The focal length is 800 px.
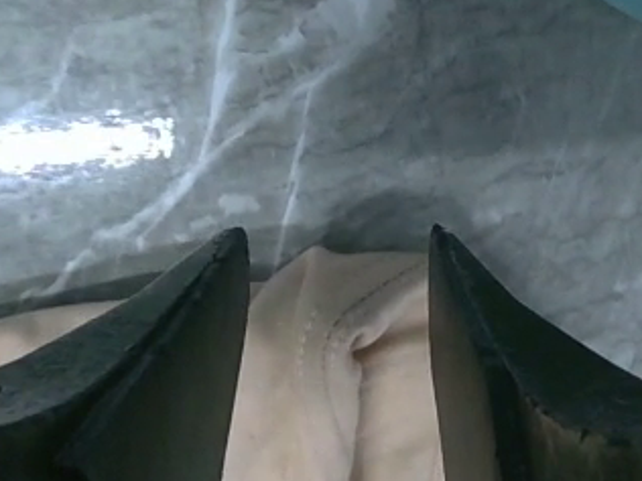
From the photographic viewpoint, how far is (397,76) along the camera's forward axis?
17.2 cm

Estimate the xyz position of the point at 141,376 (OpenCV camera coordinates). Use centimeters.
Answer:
(-1.9, 1.4, 8.6)

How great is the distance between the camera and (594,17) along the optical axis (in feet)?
0.55

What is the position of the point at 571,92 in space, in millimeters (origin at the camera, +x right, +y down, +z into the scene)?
(57, -33, 175)

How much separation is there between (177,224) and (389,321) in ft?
0.18

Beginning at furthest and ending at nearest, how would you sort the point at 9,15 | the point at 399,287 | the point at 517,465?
1. the point at 399,287
2. the point at 9,15
3. the point at 517,465

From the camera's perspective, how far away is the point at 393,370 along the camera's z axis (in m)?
0.20

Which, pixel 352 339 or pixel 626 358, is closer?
pixel 352 339

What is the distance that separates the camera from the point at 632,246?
0.20 metres

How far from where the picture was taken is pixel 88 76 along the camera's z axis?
0.17 meters

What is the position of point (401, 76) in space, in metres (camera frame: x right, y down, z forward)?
(0.018, -0.036, 0.172)

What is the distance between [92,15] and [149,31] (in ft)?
0.04

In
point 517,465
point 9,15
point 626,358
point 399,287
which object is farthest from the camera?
point 626,358

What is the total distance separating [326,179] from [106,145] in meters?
0.05

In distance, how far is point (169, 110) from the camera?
0.17 meters

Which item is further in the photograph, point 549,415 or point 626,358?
point 626,358

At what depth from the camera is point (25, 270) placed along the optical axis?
7.57 inches

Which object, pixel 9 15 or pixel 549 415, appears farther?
pixel 9 15

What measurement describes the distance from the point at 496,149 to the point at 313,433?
8.2 cm

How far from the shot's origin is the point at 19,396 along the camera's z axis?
0.08 meters

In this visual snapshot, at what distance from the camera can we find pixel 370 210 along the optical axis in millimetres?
188

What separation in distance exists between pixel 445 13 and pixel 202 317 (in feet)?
0.30

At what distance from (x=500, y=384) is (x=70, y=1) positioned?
0.12 m
